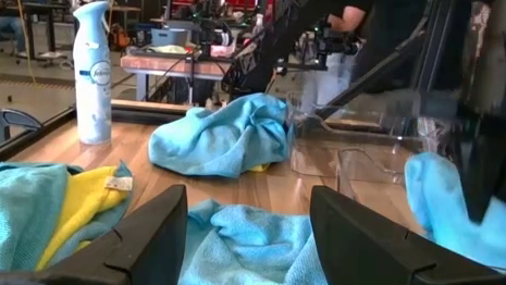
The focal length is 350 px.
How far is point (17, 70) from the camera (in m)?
4.584
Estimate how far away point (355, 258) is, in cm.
7.8
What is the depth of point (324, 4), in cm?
51.2
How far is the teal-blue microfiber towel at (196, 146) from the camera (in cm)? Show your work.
Physical span ≈ 25.2 cm
Opposite edges: (149, 158), (284, 126)
Span in pixels = √((284 - 149)² + (158 - 126)²) = 139 px
Distance from the camera = focal length × physical span / span in pixels = 350 × 25.2 / 139 = 63.5 cm
